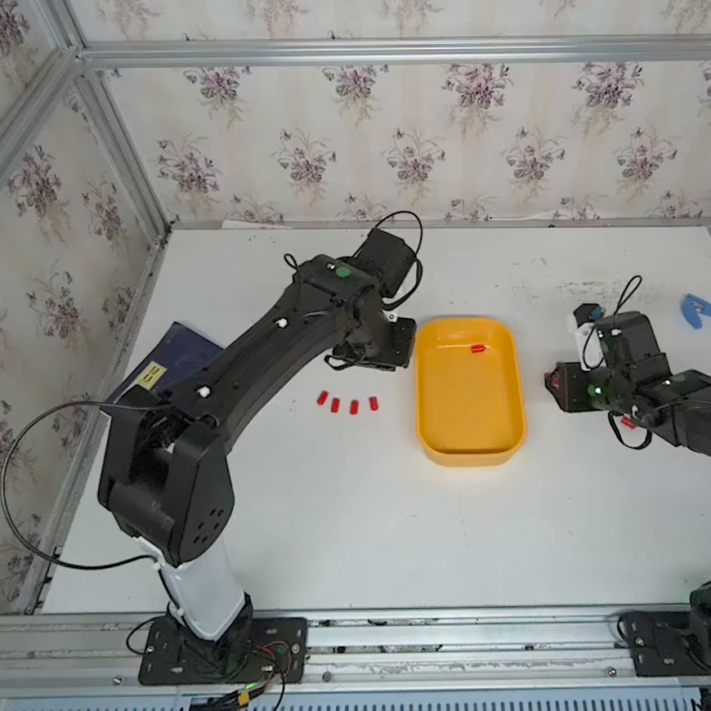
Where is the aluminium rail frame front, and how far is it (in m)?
(551, 687), 0.727 m
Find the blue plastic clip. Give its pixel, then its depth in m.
(690, 304), 1.084 m
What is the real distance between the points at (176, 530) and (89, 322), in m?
0.692
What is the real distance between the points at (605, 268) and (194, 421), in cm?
89.9
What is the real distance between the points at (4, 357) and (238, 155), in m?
0.515
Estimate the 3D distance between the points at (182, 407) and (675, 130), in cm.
100.0
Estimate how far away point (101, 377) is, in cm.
104.7
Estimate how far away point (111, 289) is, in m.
1.098
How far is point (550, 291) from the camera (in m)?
1.127
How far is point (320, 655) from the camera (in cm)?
75.7
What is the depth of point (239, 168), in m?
1.160
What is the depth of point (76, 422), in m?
0.981
